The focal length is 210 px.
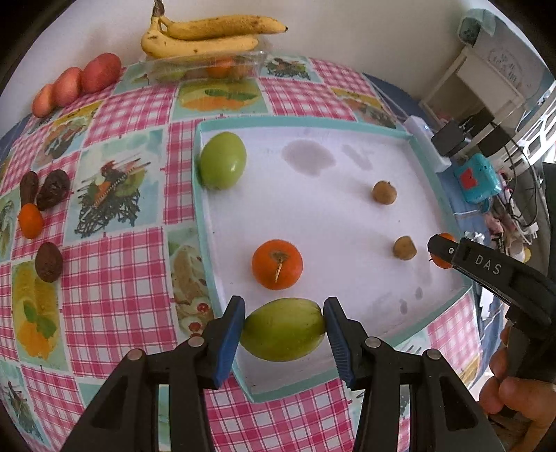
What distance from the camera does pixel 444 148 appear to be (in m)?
0.256

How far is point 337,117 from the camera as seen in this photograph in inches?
9.63

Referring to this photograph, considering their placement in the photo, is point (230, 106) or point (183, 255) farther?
point (230, 106)

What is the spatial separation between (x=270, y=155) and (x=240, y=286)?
12.8cm

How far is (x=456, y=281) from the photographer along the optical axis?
0.706ft

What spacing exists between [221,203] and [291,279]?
0.288 ft

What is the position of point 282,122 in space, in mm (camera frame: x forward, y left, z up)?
(193, -1, 124)

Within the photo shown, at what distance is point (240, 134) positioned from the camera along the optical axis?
18.9 centimetres

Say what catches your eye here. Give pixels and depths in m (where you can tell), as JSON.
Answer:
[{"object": "small orange", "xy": [30, 221]}, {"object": "green fruit", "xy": [283, 330], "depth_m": 0.097}, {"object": "white tray", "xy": [333, 216], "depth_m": 0.195}]

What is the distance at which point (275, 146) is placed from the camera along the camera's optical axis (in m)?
0.205

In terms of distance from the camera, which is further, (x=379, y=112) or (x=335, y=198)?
(x=379, y=112)

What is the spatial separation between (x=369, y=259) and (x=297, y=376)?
123 mm

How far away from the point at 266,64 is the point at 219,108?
0.593ft

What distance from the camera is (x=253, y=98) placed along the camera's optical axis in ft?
0.735

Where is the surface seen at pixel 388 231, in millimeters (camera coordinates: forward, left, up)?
(208, -115, 14)

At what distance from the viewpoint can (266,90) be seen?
0.783ft

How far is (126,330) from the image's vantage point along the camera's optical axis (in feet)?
0.413

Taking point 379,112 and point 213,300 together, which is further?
point 379,112
